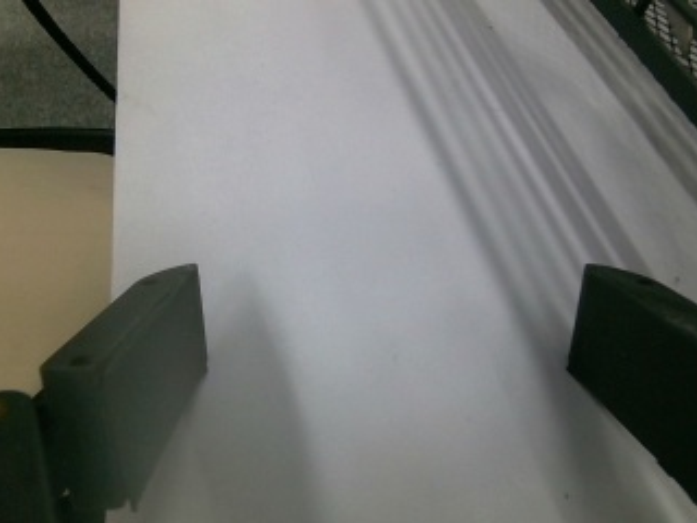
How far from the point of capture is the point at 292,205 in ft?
0.40

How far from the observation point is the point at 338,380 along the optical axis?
10.0 cm

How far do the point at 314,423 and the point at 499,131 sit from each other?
3.69 inches

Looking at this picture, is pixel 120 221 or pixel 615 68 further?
pixel 615 68

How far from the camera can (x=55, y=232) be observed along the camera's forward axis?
0.674 ft

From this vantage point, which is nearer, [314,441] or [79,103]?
[314,441]

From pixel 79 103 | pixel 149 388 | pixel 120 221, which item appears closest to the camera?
pixel 149 388

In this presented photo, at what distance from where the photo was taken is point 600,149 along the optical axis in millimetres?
131

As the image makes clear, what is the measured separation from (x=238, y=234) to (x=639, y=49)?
0.10m

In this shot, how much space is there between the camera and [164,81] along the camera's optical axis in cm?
14.4

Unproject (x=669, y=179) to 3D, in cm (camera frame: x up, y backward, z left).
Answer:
(2.2, -12.6, -8.6)

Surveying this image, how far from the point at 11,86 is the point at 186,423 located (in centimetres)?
133.5

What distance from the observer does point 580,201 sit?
122 millimetres

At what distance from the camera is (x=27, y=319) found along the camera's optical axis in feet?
0.62

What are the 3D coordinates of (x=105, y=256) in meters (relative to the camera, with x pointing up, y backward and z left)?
(0.002, -0.202, 0.105)

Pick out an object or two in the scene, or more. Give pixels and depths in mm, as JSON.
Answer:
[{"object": "bare white cover", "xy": [343, 219], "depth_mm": 120}]

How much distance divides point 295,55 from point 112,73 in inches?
45.70

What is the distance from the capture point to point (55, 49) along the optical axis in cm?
114.9
